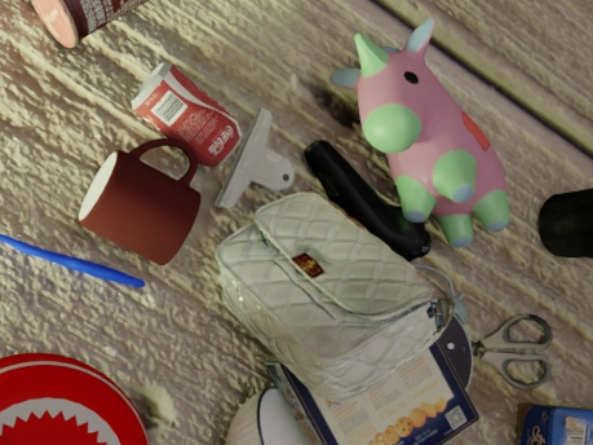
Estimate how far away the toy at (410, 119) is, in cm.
112.5
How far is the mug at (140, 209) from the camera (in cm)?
103.3
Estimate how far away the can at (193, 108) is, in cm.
106.4
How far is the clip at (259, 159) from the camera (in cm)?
109.4
